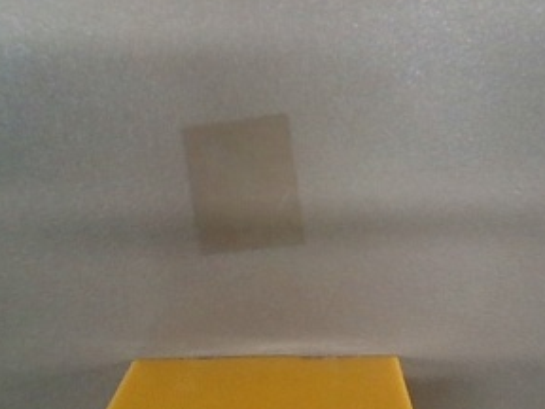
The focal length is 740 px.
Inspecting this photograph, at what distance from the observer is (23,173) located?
0.541 feet

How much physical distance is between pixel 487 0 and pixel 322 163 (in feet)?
0.16

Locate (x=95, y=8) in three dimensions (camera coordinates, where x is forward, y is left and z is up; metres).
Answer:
(0.157, 0.038, 0.042)

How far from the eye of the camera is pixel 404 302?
0.554ft

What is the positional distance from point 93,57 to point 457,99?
8.0 centimetres

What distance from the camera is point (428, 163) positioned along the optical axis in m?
0.16

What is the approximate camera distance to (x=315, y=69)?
6.23 inches

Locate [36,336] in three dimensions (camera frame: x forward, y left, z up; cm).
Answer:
(17.3, 5.4, -3.0)

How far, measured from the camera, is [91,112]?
162 millimetres

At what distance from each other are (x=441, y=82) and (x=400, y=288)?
0.05 m

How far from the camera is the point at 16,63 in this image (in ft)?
0.52

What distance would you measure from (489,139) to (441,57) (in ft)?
0.07

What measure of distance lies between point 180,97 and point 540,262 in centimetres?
8.9

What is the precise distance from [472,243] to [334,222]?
32mm

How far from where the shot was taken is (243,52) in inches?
6.22

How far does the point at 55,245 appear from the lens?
168mm

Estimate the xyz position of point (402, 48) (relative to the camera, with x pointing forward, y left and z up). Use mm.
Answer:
(157, -28, 34)

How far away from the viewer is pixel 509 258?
0.545 feet
